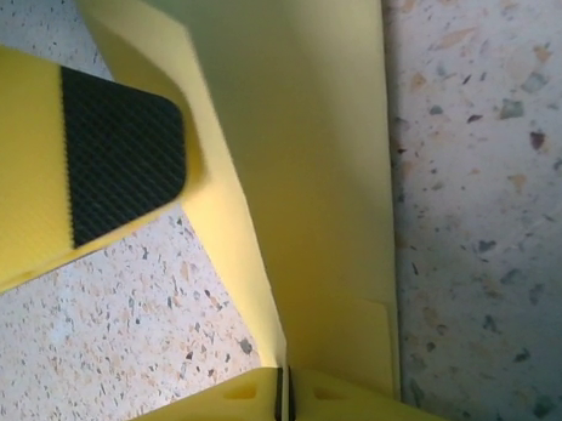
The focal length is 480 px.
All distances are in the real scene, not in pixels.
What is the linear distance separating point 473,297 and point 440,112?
0.029 m

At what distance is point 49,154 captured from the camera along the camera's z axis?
7.4 centimetres

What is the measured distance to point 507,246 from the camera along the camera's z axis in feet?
0.226

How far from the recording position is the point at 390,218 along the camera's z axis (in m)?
0.081

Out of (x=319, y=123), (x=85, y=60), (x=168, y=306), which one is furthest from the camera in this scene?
(x=85, y=60)

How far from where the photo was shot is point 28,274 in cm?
8.2

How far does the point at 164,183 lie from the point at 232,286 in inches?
1.61

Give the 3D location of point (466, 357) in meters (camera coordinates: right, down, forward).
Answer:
(0.029, 0.023, 0.073)

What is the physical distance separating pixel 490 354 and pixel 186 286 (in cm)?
7.7

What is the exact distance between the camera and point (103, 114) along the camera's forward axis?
7.4 cm

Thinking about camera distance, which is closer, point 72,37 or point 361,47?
point 361,47

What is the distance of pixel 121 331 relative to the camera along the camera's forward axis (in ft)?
0.486

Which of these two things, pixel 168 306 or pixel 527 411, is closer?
pixel 527 411

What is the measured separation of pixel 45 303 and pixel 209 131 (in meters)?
0.133

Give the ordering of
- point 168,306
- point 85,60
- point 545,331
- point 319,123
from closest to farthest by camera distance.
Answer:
point 545,331, point 319,123, point 168,306, point 85,60

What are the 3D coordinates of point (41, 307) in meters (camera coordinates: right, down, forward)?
(-0.099, 0.040, 0.195)

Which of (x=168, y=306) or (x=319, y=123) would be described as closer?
(x=319, y=123)

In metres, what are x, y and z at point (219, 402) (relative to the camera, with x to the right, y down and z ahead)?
(-0.010, 0.030, 0.074)

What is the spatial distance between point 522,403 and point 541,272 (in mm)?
19

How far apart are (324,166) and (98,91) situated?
40 millimetres

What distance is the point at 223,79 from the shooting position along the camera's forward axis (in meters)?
0.098

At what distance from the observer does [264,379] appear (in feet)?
0.268

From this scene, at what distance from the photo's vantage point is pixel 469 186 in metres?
0.072
